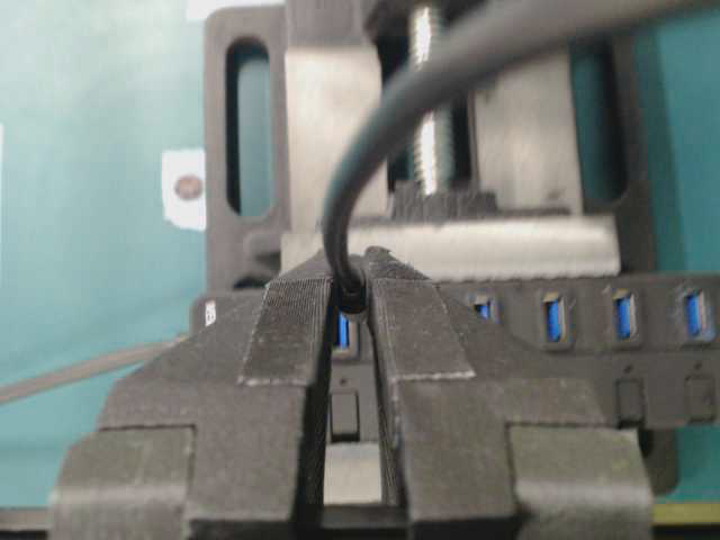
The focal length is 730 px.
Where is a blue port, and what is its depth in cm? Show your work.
Location: (554, 306)
Edges: (553, 298), (556, 341)
Size in the image = √((556 - 553)² + (341 - 298)²) = 43 px
Actual size ≈ 1.3 cm
Depth = focal length · actual size / size in the image = 730 · 1.3 / 43 = 22.1 cm
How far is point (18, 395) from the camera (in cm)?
23.2
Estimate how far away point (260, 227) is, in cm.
26.2
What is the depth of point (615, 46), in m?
0.273
